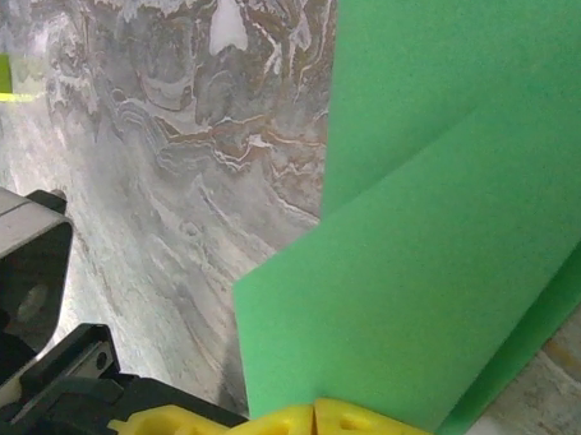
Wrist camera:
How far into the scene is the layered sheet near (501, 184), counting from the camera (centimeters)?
6.9

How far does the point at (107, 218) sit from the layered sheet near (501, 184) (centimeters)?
22.3

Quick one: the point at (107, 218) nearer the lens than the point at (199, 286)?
no

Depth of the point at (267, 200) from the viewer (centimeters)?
14.2

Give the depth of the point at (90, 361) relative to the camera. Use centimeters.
17.0

